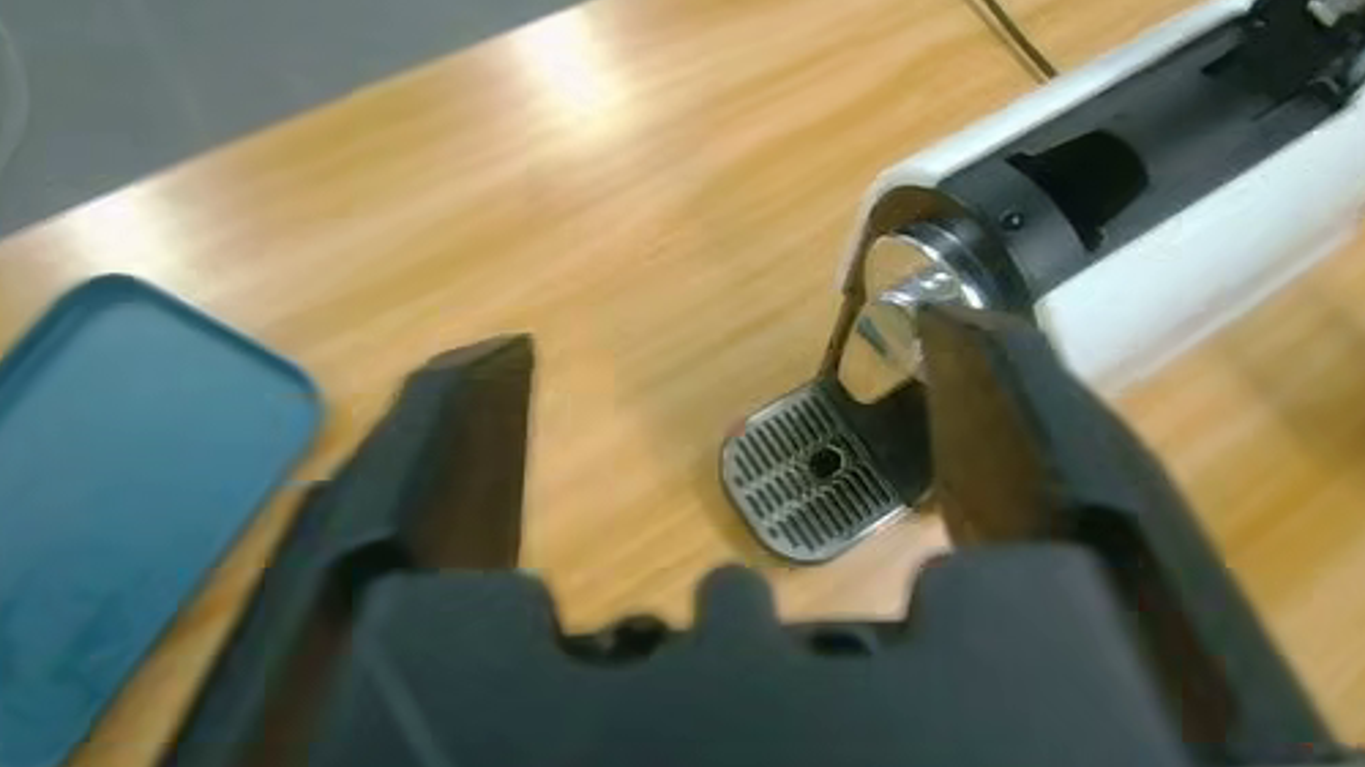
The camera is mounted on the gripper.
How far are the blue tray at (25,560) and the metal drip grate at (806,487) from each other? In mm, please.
391mm

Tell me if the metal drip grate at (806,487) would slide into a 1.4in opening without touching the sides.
no

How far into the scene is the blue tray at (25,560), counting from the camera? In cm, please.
39.8cm

